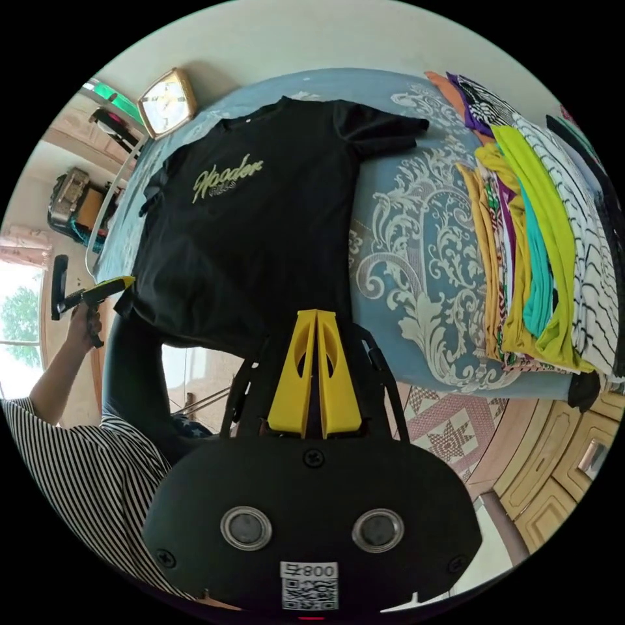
Input: Would you say the point at x=254, y=228 sits under 0.5 m away from the camera?
a. No
b. Yes
Output: b. Yes
Input: Give me the depth of the point at x=350, y=304.
a. 0.254 m
b. 0.531 m
c. 1.110 m
d. 2.321 m
Output: a. 0.254 m
Input: How far away from the viewer does the point at x=265, y=462 sit?
a. 0.042 m
b. 0.021 m
Output: a. 0.042 m
Input: Estimate depth: the point at x=228, y=374.
a. 1.828 m
b. 0.958 m
c. 3.489 m
d. 0.502 m
Output: b. 0.958 m
